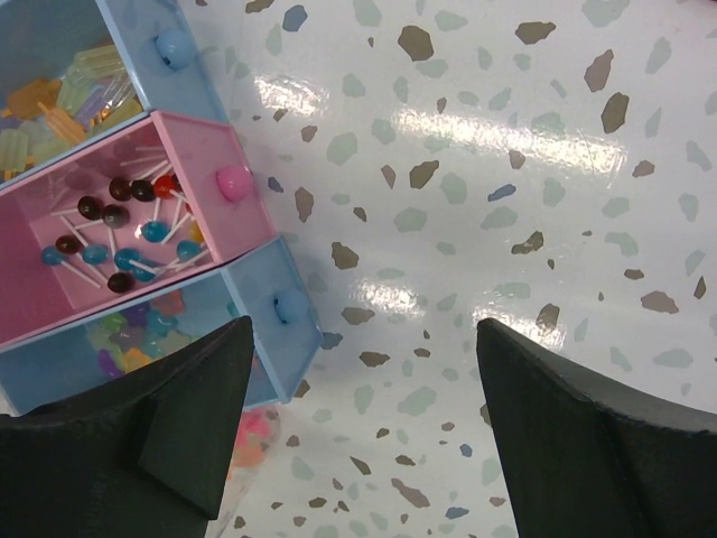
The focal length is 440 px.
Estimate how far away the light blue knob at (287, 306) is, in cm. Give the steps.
True size ≈ 1.9 cm
Edges: (276, 310), (307, 300)
Apparent size = √((307 − 276)² + (310 − 300)²) = 33 px
Distance from the camera = focal length × true size / apparent size = 440 × 1.9 / 33 = 25.3 cm
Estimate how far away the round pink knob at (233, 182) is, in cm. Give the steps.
True size ≈ 1.9 cm
Edges: (219, 190), (250, 174)
Apparent size = √((250 − 219)² + (190 − 174)²) = 35 px
Distance from the camera = focal length × true size / apparent size = 440 × 1.9 / 35 = 23.9 cm
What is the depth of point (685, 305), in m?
0.248
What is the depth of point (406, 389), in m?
0.287
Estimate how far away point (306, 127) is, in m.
0.261
